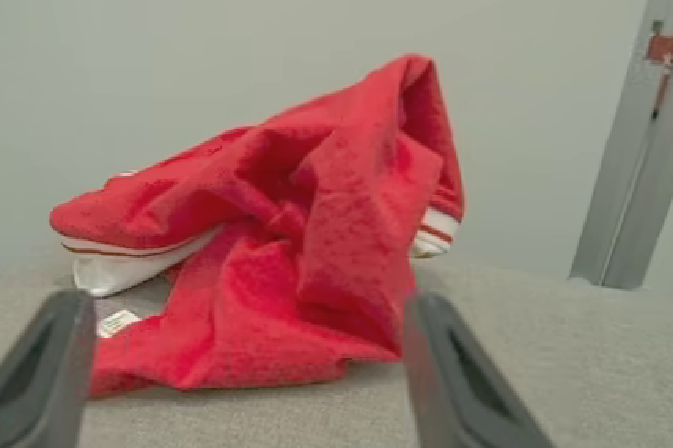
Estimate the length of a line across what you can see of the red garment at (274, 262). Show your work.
Real size ~ 12.6 cm
Edge pixels: (230, 131), (314, 381)
Size in the image = sqrt((314 - 230)**2 + (381 - 131)**2) = 264 px
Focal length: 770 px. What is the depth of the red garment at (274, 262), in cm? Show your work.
Distance from the camera = focal length * real size / size in the image = 770 * 12.6 / 264 = 36.8 cm
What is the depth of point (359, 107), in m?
0.351
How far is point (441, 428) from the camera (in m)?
0.086
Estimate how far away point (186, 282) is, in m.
0.406
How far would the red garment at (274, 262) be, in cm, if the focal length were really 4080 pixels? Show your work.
Distance from the camera = focal length * real size / size in the image = 4080 * 12.6 / 264 = 194.7 cm
